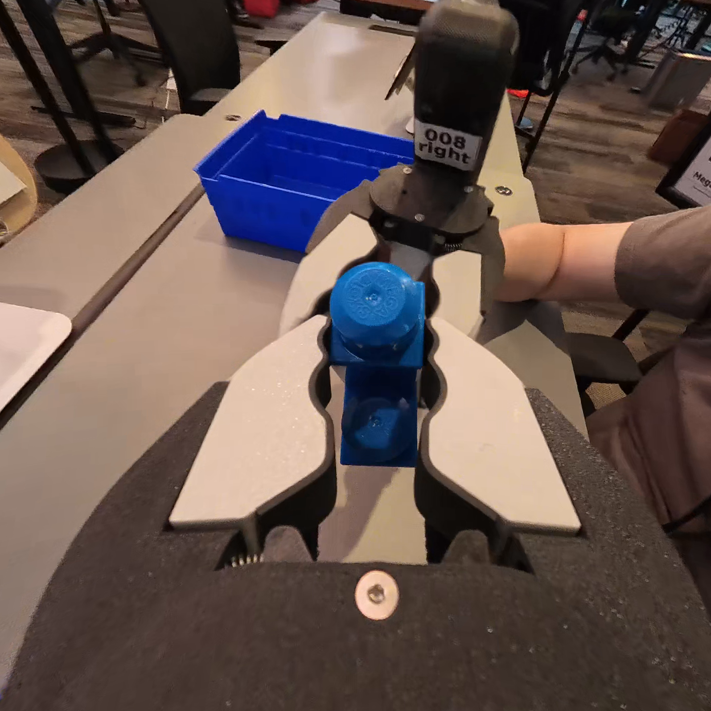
Estimate how far from the lens pixel (531, 165) is.
=> approximately 223.2 centimetres
If you measured straight from pixel (19, 104) to pixel (501, 170) with a ruler, what would you get?
=> approximately 293.3 centimetres
Camera-to-pixel (475, 525) range?
=> approximately 6.6 centimetres
